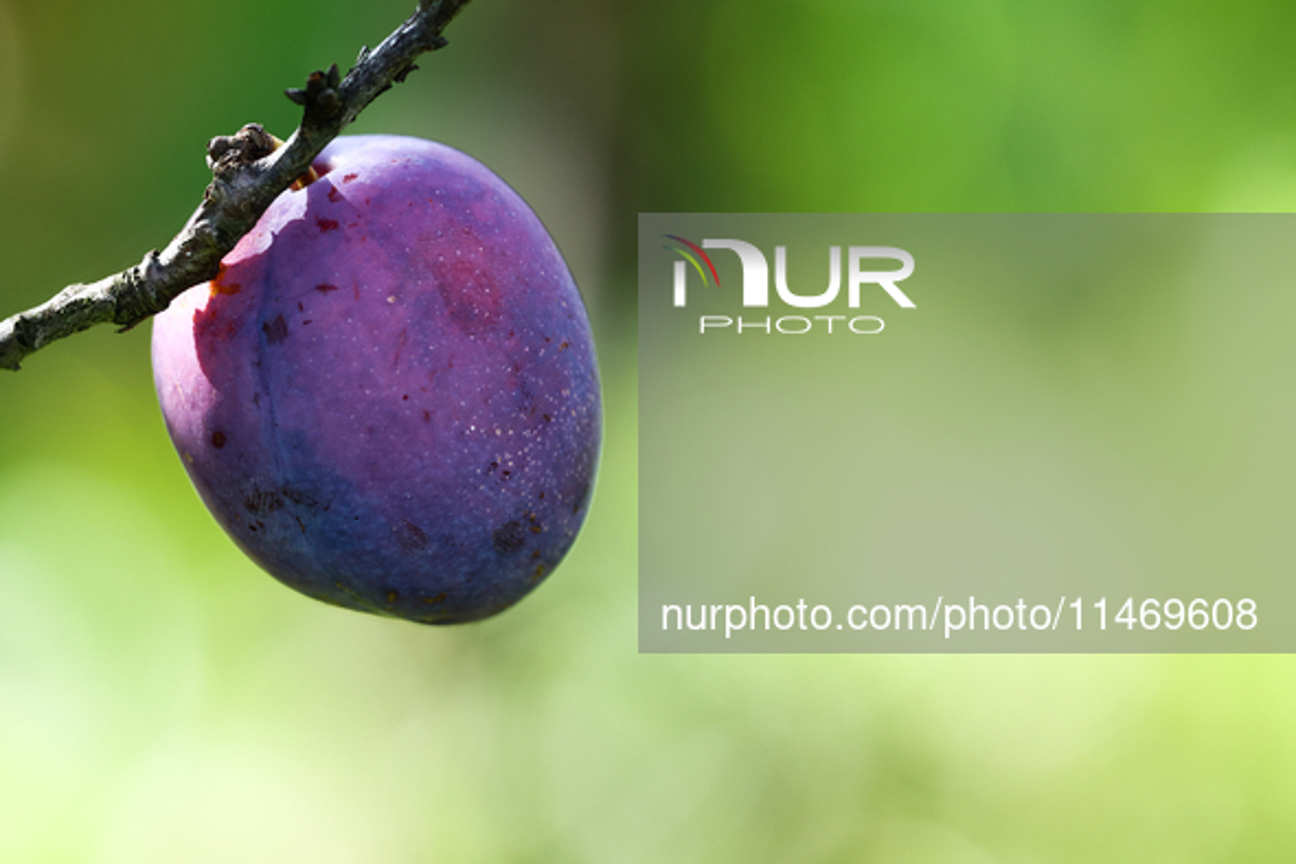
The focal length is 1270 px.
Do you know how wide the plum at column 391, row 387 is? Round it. 4 cm, roughly.
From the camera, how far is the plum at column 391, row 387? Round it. It's about 12 cm away.
